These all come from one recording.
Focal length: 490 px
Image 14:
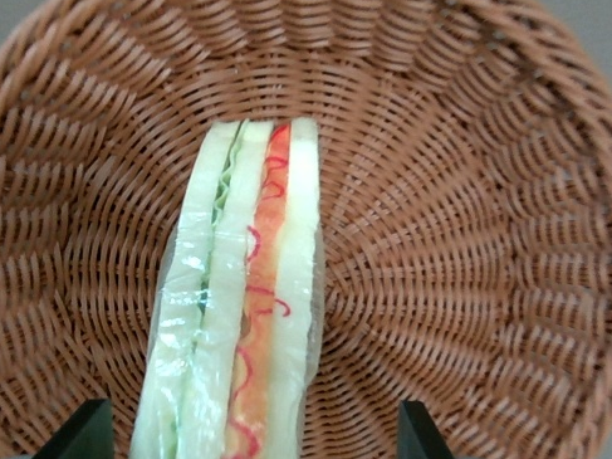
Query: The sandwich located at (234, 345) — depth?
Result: ~147mm
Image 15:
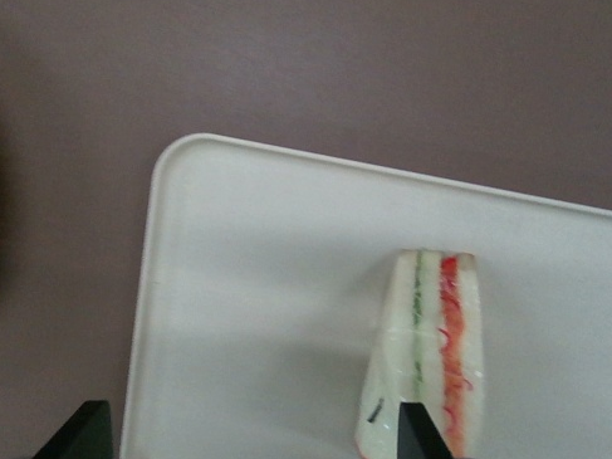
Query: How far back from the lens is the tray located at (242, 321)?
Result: ~326mm
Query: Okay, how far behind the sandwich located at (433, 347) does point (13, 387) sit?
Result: ~77mm
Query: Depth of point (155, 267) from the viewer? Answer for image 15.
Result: ~324mm
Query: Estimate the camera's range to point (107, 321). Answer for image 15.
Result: ~333mm
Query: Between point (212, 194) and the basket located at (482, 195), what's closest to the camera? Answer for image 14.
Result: point (212, 194)
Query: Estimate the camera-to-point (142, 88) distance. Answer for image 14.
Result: ~215mm
